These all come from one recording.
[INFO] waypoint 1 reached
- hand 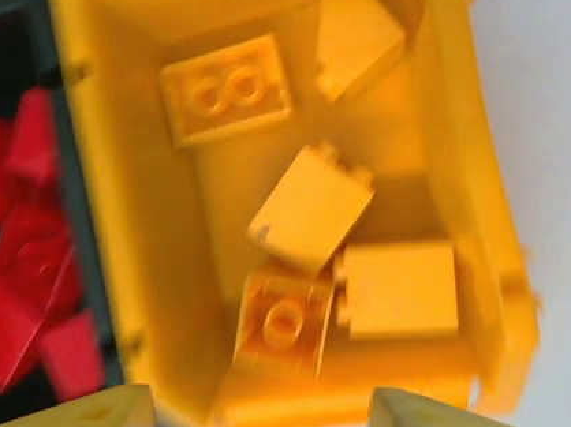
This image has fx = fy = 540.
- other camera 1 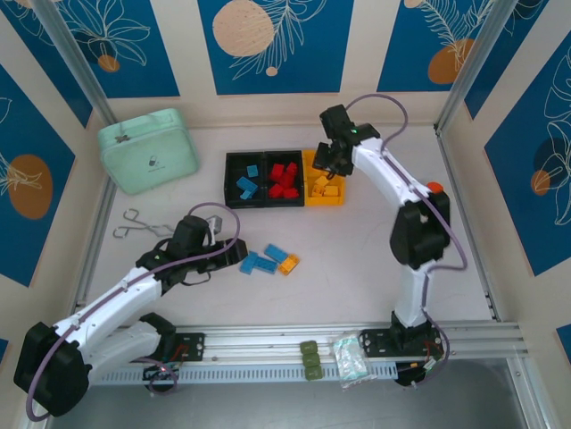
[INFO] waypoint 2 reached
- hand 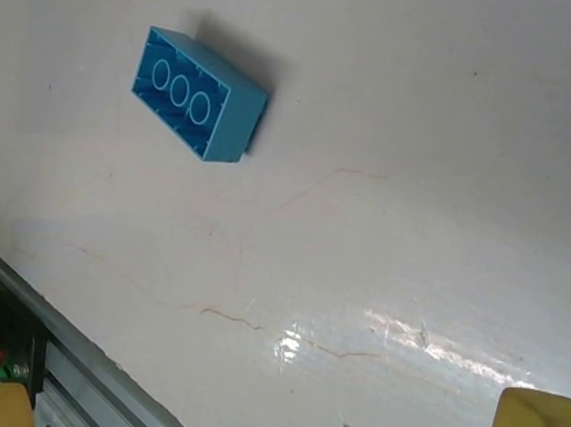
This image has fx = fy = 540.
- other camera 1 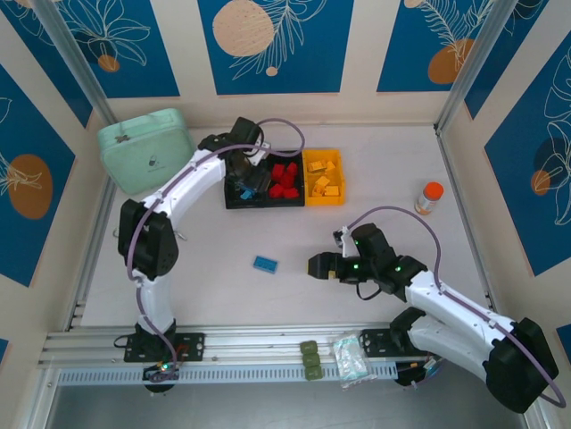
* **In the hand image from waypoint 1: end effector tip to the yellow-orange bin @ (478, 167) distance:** 3.7 in
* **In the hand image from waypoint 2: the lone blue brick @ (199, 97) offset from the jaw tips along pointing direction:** 5.8 in
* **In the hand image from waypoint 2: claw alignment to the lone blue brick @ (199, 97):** left 1.0 in; up 0.8 in
